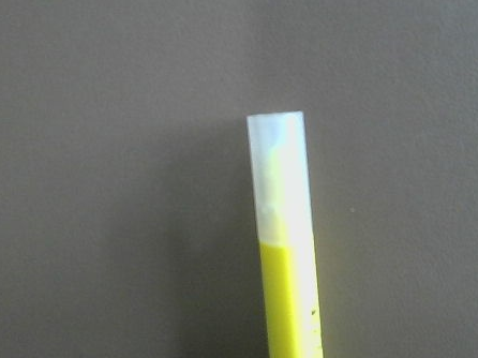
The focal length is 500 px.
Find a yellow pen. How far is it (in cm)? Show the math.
Pixel: (275, 134)
Edges: (261, 268), (314, 264)
Size in pixels = √((314 - 261)² + (268 - 264)²) = 53 px
Real size ≈ 1.5 cm
Depth = focal length · real size / size in pixels = 500 · 1.5 / 53 = 14.2 cm
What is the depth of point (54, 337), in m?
0.151
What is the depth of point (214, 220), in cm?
14.7
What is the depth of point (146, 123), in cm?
14.4
